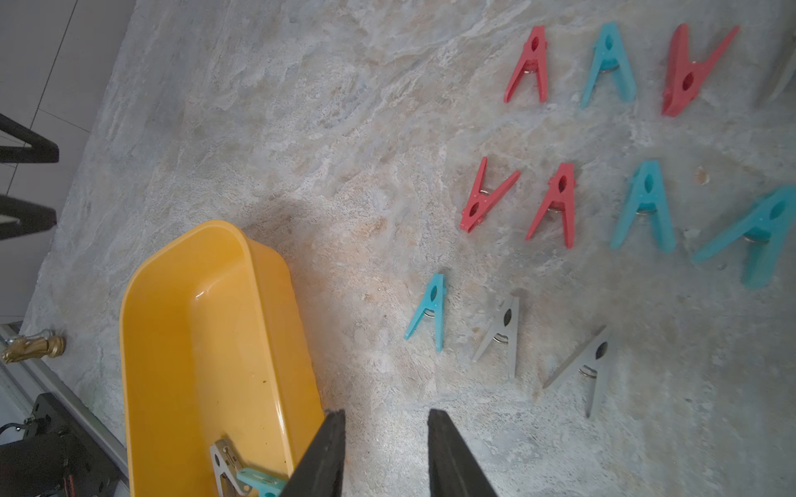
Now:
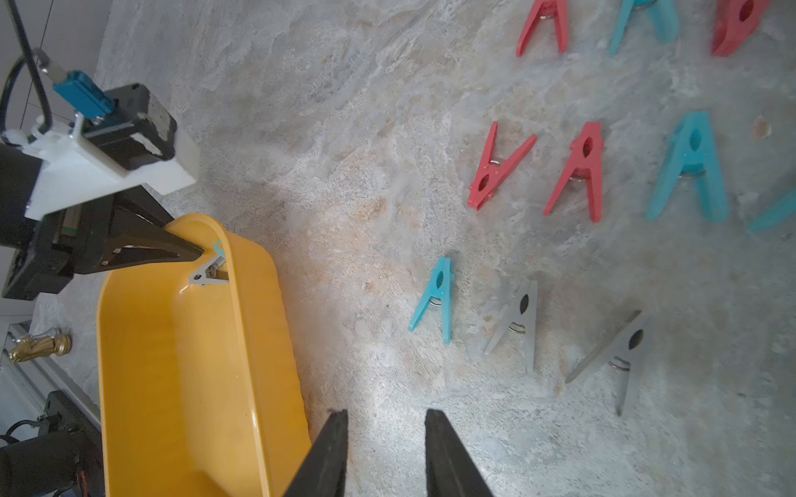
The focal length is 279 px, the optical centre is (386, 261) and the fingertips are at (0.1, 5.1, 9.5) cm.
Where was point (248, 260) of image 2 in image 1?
[266, 265]
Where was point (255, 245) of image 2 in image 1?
[272, 251]
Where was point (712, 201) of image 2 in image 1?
[663, 235]
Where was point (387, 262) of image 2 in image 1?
[386, 276]
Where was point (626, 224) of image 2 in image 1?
[594, 251]
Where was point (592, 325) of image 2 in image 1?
[565, 338]
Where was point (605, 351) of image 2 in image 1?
[576, 360]
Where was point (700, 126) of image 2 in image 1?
[653, 173]
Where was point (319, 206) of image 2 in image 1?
[323, 222]
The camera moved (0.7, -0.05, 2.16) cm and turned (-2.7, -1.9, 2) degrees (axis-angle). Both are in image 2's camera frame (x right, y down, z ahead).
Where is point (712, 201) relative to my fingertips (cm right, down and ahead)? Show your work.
Same point in image 1: (663, 235)
Lens distortion: small
Corrected for the turn = (663, 235) rotated by (2.7, 1.9, -2) degrees = (683, 210)
Shift in x = 683 - 712 = -29 px
Pixels from centre = 683 - 386 = 297 px
Depth = (focal length * move right - pixels from centre * move ahead) / shift = (279 * 0.7 - 297 * 2.16) / (-29) = (195.3 - 641.52) / (-29) = -446.22 / (-29) = 15.4 cm
Right of the camera ~ 18.0 cm
Down from the camera ~ -3.1 cm
From the fingertips = (right, down, depth) - fingertips = (18.0, -3.1, 15.4) - (0.1, 5.1, 9.5) = (17.9, -8.2, 5.9) cm
Between the fingers? no
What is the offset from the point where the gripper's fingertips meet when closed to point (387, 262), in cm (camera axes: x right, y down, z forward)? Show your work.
Same point in image 1: (386, 276)
Lens distortion: small
Corrected for the turn = (386, 276) rotated by (2.7, 1.9, -2) degrees = (396, 263)
Shift in x = 396 - 387 = 9 px, too small to triangulate
Depth by eye ~ 22.4 cm
Right of the camera = (x - centre x) * depth / focal length = (387 - 386) * 22.4 / 279 = 0.1 cm
Down from the camera = (y - centre y) * depth / focal length = (262 - 261) * 22.4 / 279 = 0.1 cm
From the fingertips = (right, down, depth) - fingertips = (0.1, 0.1, 22.4) - (0.1, 5.1, 9.5) = (0.0, -5.0, 12.9) cm
Between the fingers? no
